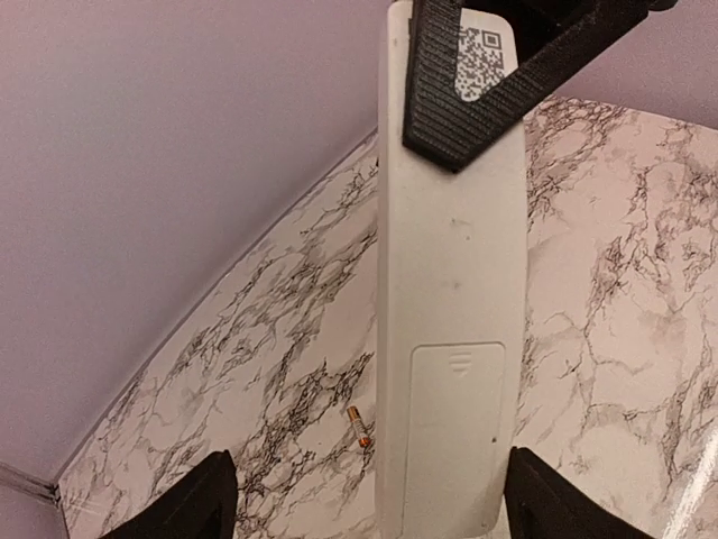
claw tip to the QR code at (479, 66) distance (centimeters) = 10.6
